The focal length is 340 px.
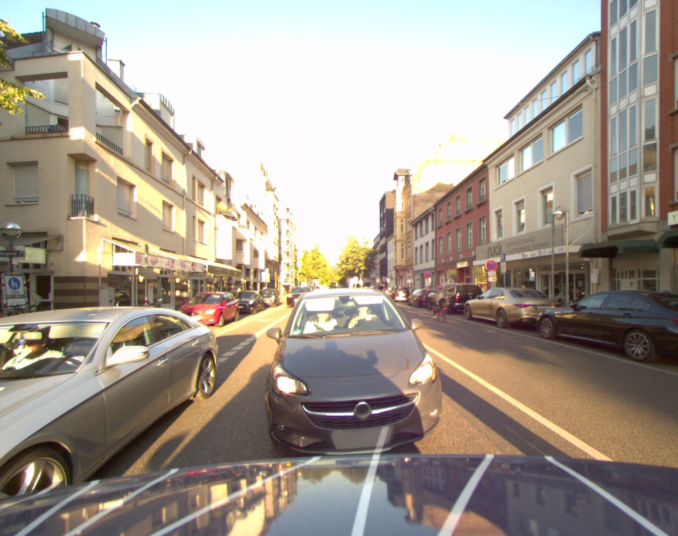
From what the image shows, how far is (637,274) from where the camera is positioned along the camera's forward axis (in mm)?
10680

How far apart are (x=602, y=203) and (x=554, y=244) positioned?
2436 millimetres

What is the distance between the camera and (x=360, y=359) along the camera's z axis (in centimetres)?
319

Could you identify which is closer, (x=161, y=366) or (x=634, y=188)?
(x=161, y=366)

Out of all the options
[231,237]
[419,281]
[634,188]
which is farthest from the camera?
[419,281]

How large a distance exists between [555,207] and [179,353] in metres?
16.8

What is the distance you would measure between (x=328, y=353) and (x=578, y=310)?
7395 millimetres

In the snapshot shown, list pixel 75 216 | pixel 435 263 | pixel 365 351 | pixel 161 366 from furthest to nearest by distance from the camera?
pixel 435 263, pixel 75 216, pixel 161 366, pixel 365 351

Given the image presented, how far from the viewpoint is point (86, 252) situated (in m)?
14.1

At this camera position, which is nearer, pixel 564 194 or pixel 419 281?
pixel 564 194

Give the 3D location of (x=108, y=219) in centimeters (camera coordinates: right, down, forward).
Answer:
(-953, -196, 1547)

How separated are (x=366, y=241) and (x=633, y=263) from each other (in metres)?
48.0

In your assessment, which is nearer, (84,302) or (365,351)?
(365,351)

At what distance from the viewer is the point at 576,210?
45.4ft

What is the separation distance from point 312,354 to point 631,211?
576 inches

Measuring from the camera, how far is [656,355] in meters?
5.56

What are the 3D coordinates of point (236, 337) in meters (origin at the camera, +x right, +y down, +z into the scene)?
(-3.41, 2.40, 11.83)

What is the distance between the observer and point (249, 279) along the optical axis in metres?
40.6

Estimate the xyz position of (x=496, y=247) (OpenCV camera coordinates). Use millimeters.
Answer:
(9118, -1200, 18578)

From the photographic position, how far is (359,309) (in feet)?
14.2

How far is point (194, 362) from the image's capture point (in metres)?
4.61

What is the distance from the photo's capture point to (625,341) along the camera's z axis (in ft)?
20.4

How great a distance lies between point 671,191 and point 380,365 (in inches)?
485
